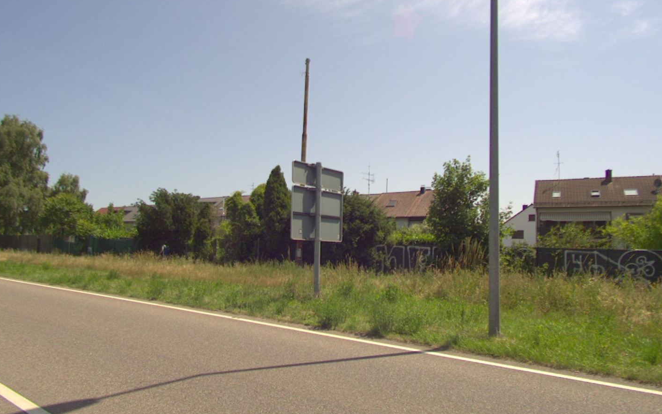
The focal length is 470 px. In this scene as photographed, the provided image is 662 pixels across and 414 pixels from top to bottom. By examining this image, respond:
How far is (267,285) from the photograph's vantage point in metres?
14.0

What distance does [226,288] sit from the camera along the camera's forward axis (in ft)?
44.5

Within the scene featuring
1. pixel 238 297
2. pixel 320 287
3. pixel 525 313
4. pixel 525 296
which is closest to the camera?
pixel 525 313

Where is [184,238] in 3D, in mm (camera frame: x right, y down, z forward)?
(-9156, 1938, 28595)

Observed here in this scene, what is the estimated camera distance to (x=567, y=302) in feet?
30.7

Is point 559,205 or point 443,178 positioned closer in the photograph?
point 443,178

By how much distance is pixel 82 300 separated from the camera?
11.0m

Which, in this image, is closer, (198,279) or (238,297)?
(238,297)

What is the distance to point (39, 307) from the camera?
998 centimetres

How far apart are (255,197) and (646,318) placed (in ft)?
70.4

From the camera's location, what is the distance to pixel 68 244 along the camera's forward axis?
39.2 meters

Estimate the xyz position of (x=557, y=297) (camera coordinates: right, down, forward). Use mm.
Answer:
(4539, 1765, 9623)

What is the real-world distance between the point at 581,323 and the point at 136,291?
417 inches

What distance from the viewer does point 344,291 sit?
11.3 metres

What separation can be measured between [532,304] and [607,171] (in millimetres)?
51994

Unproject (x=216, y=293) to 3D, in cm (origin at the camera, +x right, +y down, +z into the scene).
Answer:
(-313, 230, 1244)

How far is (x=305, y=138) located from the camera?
23.2 meters

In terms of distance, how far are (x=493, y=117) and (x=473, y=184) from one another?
43.9 ft

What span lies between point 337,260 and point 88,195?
4223 centimetres

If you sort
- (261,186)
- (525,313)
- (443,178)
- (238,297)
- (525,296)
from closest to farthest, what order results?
1. (525,313)
2. (525,296)
3. (238,297)
4. (443,178)
5. (261,186)

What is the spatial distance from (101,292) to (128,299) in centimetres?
186

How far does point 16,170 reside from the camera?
4733 cm

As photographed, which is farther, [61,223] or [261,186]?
[61,223]
